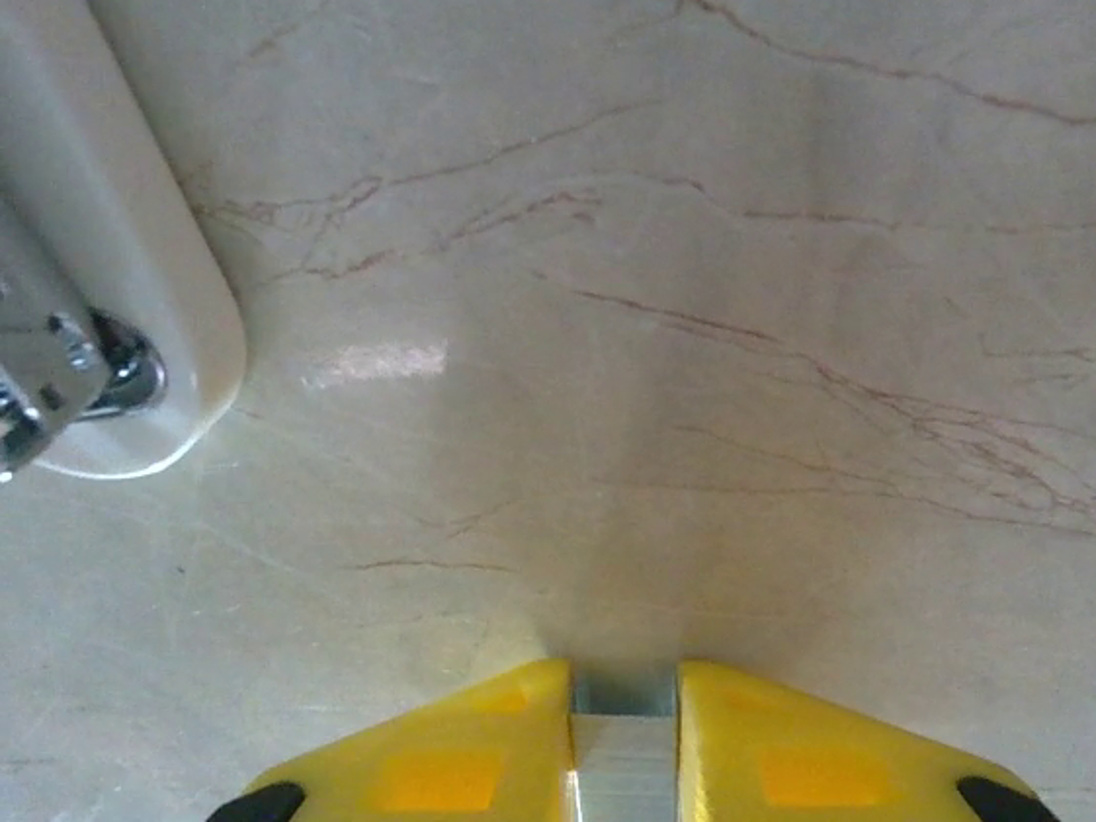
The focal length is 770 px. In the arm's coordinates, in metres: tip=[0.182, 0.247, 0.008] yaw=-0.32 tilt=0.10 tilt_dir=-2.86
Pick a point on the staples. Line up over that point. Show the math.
Staples: pixel (622, 789)
Where the gripper would land: (624, 699)
Offset right in the picture ≈ 0.000 m
Offset up in the picture ≈ -0.013 m
Picture right, in the arm's axes = (cos(yaw), sin(yaw)) = (cos(-0.32), sin(-0.32)) = (0.949, -0.315)
Picture up, in the arm's axes = (-sin(yaw), cos(yaw)) = (0.315, 0.949)
Move = offset right * picture right + offset up * picture up = 0.000 * (0.949, -0.315) + (-0.013) * (0.315, 0.949) = (-0.004, -0.012) m
New position = tip + move = (0.182, 0.247) + (-0.004, -0.012) = (0.178, 0.235) m
Length of the move = sqrt((-0.004)^2 + (-0.012)^2) = 0.013 m
Lined up before the move (within 0.02 m)? 0.013 < 0.02, so yes
